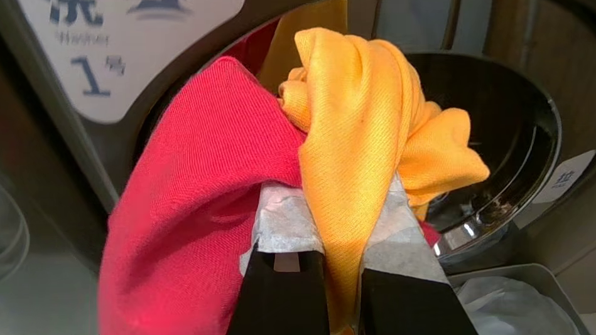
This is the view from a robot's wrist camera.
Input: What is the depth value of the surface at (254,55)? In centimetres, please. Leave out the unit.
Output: 31
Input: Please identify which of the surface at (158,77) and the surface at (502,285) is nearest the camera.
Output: surface at (158,77)
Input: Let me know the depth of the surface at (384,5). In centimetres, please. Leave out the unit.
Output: 29
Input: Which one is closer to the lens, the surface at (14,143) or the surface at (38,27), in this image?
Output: surface at (38,27)
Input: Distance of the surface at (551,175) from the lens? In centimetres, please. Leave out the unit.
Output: 46
